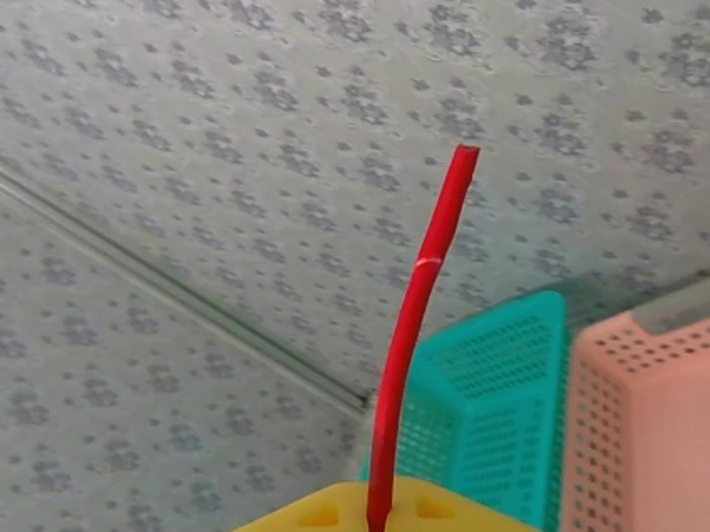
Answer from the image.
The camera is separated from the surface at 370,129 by 61.1 cm.
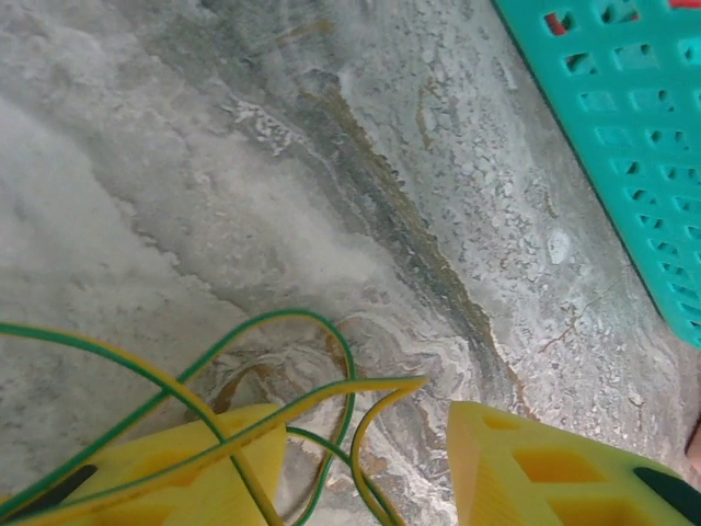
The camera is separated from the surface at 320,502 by 10.3 cm.
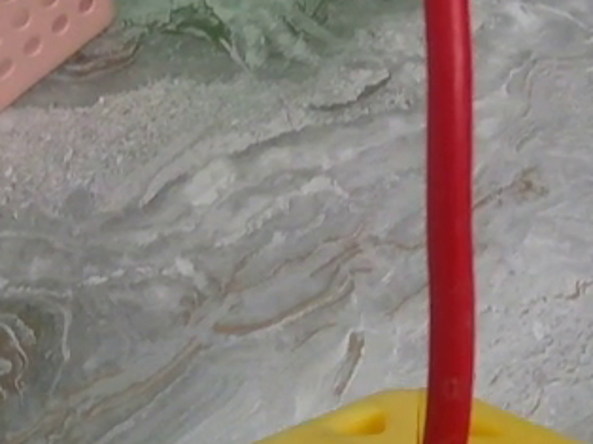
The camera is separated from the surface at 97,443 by 25.7 cm.
